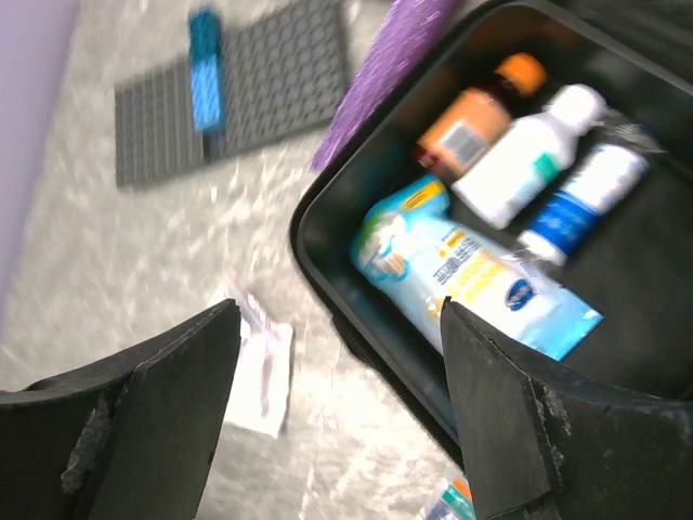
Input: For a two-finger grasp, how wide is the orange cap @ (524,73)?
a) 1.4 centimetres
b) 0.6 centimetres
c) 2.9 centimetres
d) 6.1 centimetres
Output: c
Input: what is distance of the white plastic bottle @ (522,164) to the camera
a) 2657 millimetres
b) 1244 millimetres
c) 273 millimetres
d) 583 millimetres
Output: c
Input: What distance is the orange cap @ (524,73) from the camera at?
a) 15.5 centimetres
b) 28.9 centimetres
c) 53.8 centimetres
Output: b
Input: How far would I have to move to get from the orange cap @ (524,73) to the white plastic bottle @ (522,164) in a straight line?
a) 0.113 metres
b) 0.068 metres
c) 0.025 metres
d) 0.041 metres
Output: b
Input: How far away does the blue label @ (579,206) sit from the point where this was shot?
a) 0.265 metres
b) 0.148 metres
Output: a
